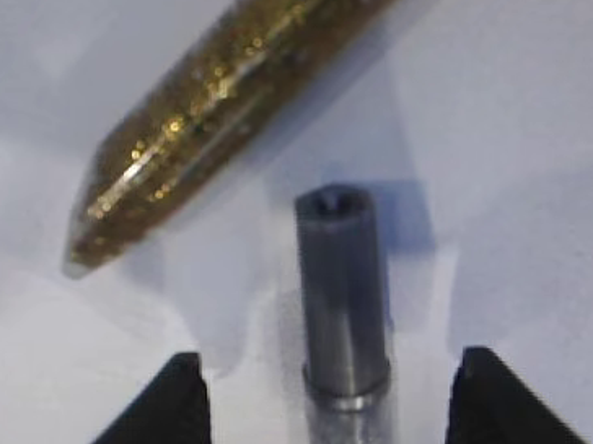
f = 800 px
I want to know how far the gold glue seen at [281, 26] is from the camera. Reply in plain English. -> Measured from the camera, the gold glue seen at [281, 26] is 9.4 cm away.
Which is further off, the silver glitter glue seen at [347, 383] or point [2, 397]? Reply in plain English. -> In this photo, of the silver glitter glue seen at [347, 383] and point [2, 397], the more distant one is point [2, 397].
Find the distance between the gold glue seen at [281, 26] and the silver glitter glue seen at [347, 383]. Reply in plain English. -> In the real scene, the gold glue seen at [281, 26] and the silver glitter glue seen at [347, 383] are separated by 5.4 cm, point to point.
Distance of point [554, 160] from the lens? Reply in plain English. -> From where the picture was taken, point [554, 160] is about 11.4 cm away.
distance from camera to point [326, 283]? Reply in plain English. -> The image puts point [326, 283] at a depth of 11.1 cm.
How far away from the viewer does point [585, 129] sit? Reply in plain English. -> The camera's distance to point [585, 129] comes out to 11.2 cm.
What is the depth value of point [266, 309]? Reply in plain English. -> The camera is separated from point [266, 309] by 12.9 cm.
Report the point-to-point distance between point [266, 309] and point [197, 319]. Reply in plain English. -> Measured in 3D, the distance from point [266, 309] to point [197, 319] is 1.1 cm.
